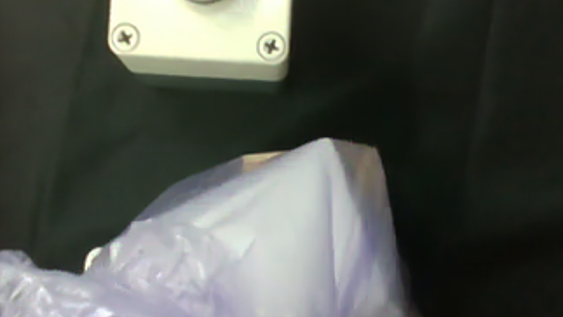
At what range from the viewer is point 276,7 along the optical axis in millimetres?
314

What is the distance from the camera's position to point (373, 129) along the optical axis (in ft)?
1.279

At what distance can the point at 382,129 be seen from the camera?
0.390 meters

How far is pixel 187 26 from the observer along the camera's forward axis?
314 mm

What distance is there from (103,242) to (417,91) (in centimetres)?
17.2

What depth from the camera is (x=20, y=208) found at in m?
0.386

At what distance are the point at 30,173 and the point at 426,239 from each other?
0.647ft

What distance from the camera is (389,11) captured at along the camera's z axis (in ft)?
1.297

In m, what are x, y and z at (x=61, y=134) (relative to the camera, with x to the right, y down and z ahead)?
(-0.108, -0.012, 0.389)

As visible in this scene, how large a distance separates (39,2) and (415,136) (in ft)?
0.650

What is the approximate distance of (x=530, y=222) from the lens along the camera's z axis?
0.386 meters

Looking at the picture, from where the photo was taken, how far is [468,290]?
38.5 cm

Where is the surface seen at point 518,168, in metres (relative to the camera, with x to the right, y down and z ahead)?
(0.116, 0.005, 0.388)

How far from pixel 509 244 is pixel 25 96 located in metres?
0.249

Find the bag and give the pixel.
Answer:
[218, 300]
